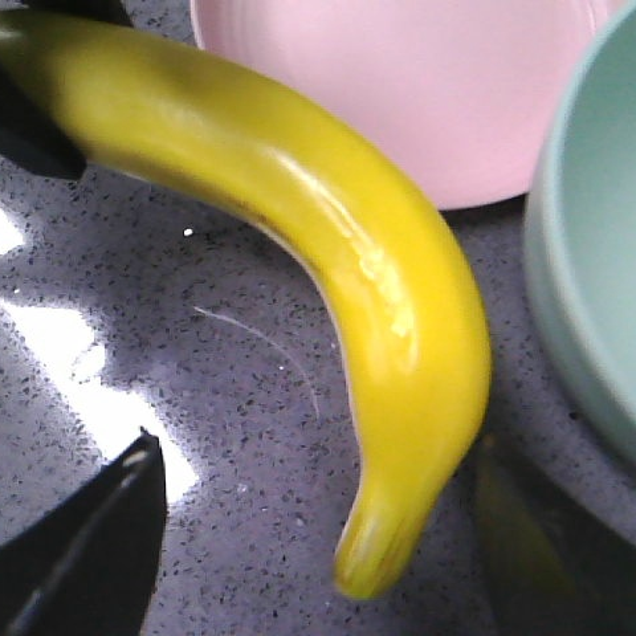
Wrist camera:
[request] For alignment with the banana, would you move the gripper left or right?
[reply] left
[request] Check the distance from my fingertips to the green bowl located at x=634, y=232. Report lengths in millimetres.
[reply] 205
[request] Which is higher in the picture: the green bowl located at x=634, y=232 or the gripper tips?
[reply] the green bowl located at x=634, y=232
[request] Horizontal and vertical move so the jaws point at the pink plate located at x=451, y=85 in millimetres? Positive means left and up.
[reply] -59, +60
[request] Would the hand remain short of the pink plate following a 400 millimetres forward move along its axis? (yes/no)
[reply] no
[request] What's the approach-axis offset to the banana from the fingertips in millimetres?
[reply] 73
